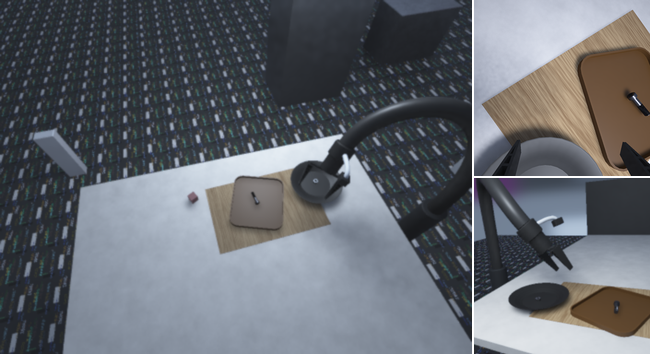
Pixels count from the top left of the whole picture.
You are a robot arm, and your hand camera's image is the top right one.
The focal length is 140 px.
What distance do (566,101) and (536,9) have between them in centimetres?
19.3

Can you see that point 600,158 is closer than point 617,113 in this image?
Yes

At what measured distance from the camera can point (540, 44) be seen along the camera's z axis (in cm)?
26.5

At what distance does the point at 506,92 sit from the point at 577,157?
0.16 m

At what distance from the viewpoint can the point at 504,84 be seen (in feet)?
0.74

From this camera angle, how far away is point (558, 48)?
10.96 inches

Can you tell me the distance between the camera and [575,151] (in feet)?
0.73

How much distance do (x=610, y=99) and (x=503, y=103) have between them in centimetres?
20.6

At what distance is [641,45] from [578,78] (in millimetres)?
207

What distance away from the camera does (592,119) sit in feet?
0.88

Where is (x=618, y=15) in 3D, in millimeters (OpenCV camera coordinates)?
(142, -181, 363)

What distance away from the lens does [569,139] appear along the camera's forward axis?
24.6 cm

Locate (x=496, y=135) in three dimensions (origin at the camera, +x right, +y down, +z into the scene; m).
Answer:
(-0.100, 0.073, 0.205)

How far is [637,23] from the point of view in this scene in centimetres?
37.9

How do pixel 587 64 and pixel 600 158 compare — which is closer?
pixel 600 158

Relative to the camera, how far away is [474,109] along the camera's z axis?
7.93 inches
